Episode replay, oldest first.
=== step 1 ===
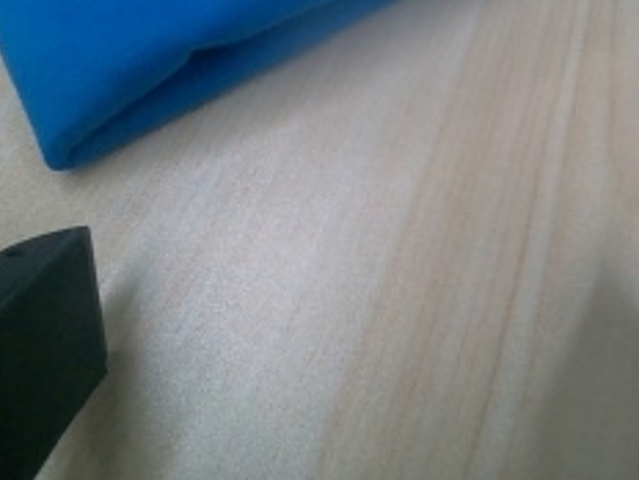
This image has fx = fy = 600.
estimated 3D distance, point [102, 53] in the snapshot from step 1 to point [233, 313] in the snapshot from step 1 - 4.9 centimetres
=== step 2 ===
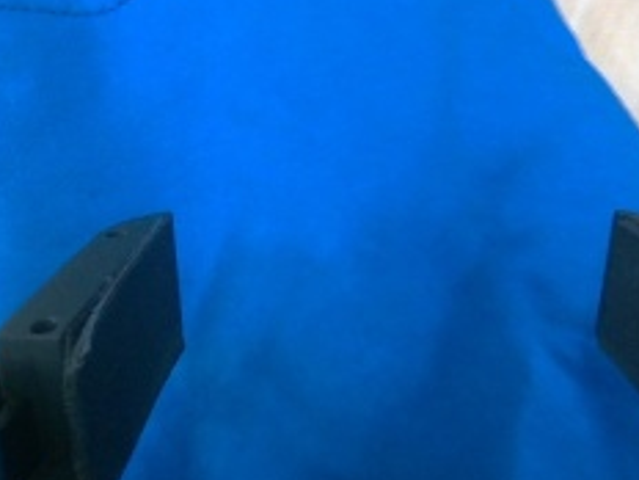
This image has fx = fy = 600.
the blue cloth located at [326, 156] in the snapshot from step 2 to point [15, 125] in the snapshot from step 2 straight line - 7.0 centimetres
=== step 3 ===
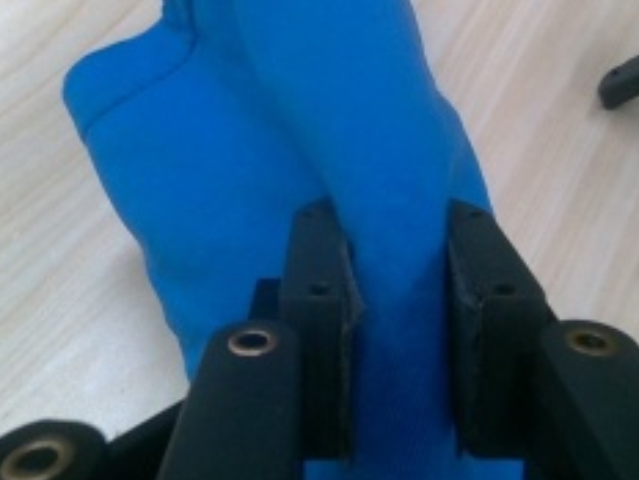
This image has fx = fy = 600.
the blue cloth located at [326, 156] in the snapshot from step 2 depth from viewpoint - 13.8 centimetres
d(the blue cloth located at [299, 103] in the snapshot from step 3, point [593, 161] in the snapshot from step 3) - 23.8 centimetres
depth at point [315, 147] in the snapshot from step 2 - 13.9 centimetres
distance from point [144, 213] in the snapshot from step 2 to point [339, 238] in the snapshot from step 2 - 4.1 centimetres
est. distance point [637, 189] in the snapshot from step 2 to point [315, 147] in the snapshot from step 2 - 7.2 centimetres
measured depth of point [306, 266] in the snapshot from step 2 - 12.9 centimetres
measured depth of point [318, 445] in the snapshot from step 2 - 10.9 centimetres
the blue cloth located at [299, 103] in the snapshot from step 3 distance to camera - 9.5 centimetres
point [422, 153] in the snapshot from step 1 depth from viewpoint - 11.3 centimetres
